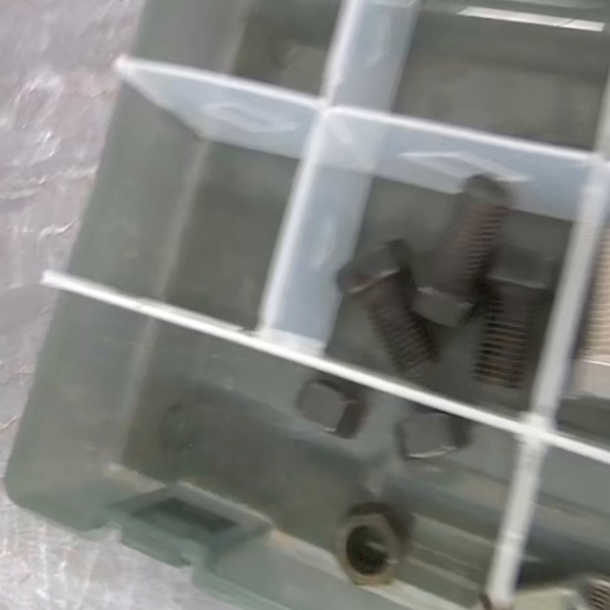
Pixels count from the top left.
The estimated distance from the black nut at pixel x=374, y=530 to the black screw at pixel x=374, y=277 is 0.078 metres.
